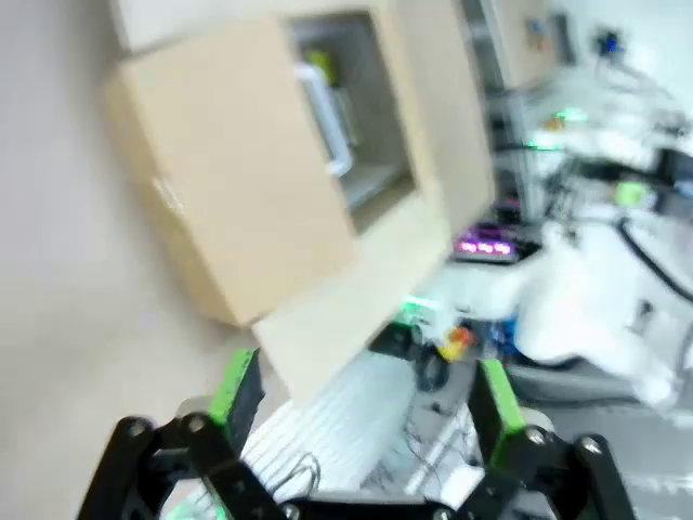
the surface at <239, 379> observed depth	119 millimeters.
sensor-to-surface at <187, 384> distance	368 millimeters.
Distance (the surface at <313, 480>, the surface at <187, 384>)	270 millimeters.
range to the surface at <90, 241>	297 millimeters.
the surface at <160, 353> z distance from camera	348 millimeters.
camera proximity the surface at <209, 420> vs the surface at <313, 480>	The surface at <209, 420>.
